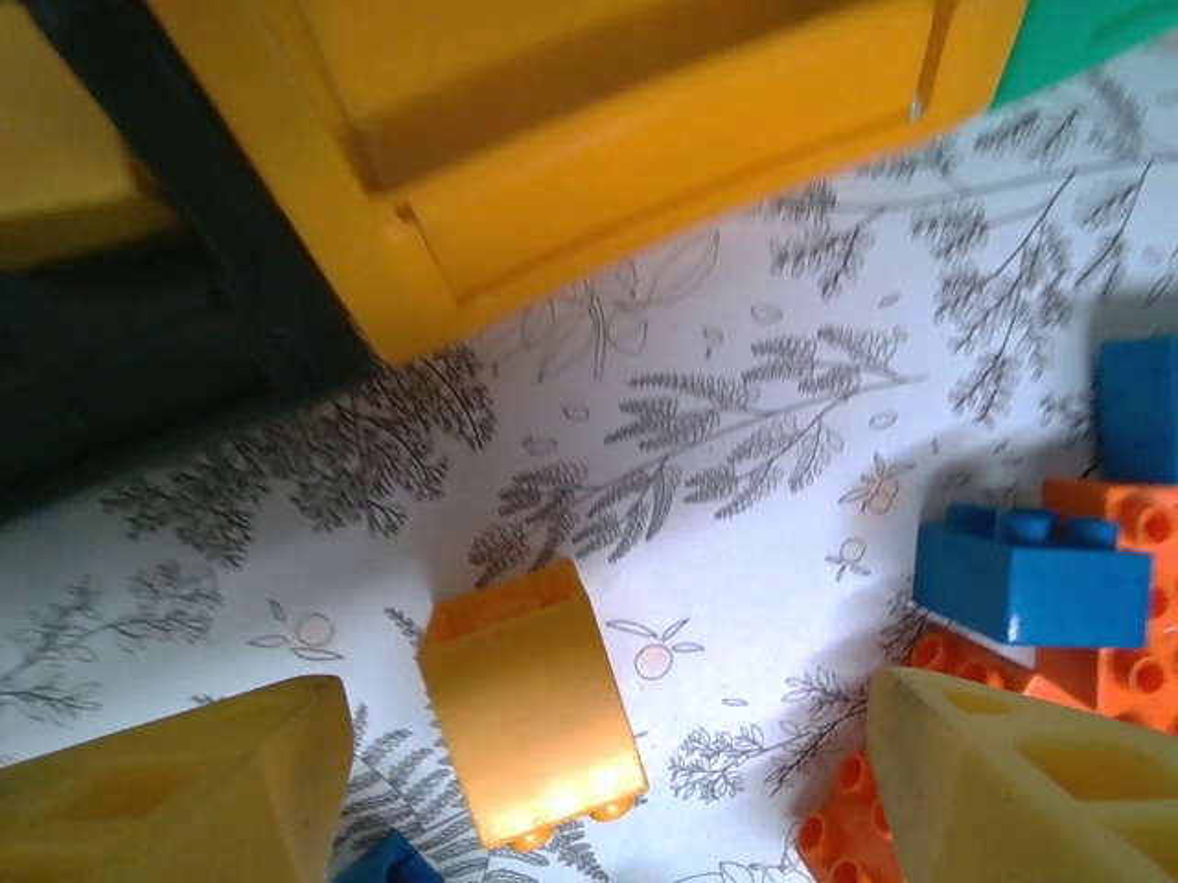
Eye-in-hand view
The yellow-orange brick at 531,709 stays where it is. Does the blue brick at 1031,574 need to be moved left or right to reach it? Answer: left
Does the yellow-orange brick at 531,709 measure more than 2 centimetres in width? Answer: yes
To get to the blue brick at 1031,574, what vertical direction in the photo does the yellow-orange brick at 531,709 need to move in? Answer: up
